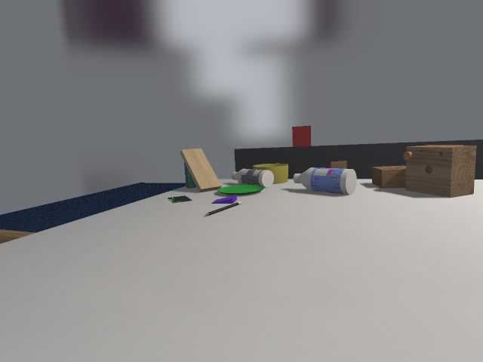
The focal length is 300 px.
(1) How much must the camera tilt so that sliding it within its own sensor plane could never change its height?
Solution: about 82 degrees
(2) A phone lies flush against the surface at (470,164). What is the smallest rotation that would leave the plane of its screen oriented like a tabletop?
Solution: about 90 degrees
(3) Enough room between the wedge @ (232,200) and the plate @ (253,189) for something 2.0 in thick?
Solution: no
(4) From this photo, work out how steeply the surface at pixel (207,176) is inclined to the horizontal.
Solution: about 45 degrees
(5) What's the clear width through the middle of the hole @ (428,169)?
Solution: about 0.8 in
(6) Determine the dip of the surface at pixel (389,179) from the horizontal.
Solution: about 90 degrees
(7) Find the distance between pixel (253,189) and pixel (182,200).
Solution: about 9.0 in
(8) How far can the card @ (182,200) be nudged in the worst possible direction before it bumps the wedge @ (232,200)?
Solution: about 2.6 in
